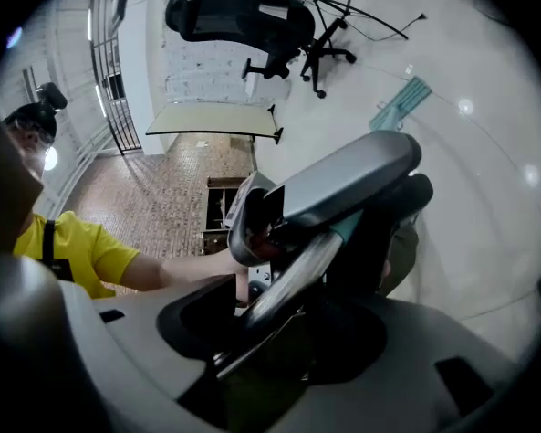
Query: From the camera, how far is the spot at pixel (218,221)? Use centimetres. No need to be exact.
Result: Somewhere near 226cm.
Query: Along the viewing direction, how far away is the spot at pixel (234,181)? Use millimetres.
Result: Looks like 2302mm.
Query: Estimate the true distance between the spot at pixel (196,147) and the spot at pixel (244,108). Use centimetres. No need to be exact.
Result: Roughly 222cm.
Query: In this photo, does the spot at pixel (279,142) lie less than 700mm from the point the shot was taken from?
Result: no
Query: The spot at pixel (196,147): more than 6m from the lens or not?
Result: no
